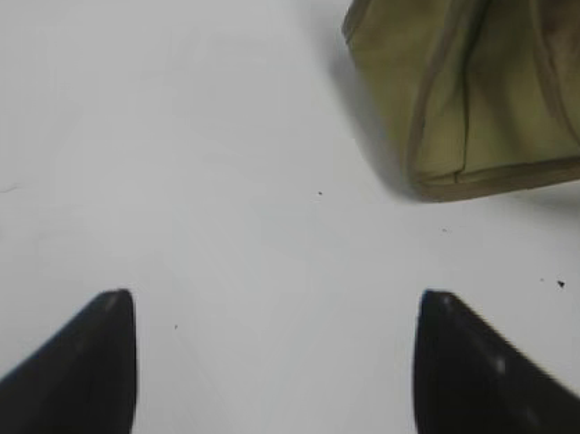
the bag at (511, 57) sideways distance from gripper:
Right: 125mm
